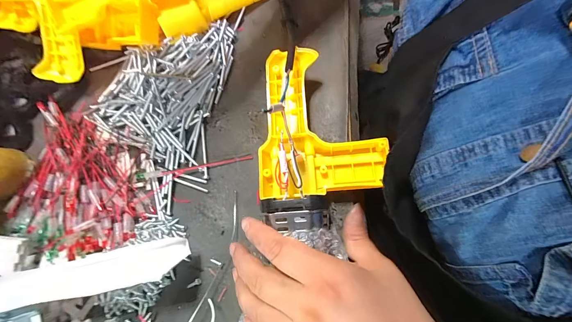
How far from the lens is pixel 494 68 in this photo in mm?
171

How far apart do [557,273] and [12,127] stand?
1.721 ft

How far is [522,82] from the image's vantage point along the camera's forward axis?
0.546ft

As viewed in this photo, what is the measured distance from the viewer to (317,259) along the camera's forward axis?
0.186 meters

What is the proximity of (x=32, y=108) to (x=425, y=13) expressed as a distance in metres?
0.453

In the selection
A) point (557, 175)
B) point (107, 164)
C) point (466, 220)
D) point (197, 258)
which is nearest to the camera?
point (557, 175)

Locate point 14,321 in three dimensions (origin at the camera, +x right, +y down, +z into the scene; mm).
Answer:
(-224, 133, 222)

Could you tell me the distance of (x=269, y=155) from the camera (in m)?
0.266

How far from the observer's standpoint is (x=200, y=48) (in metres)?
0.317

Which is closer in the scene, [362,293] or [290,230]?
[362,293]

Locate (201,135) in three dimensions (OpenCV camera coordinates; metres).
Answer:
(-0.092, -0.028, 0.295)

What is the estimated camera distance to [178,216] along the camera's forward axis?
0.278m

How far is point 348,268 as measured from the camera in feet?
0.599

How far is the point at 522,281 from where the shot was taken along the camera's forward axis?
158 mm

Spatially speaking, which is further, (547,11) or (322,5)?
(322,5)

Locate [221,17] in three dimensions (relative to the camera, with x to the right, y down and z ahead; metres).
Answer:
(-0.080, -0.177, 0.333)

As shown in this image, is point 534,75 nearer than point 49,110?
Yes

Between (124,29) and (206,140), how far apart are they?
0.586ft

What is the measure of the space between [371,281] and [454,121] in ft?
0.401

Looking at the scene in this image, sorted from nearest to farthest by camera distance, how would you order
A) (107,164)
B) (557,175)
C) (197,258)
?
(557,175), (197,258), (107,164)

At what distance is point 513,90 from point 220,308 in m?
0.282

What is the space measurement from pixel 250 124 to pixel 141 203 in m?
0.142

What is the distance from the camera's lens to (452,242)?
0.197 meters
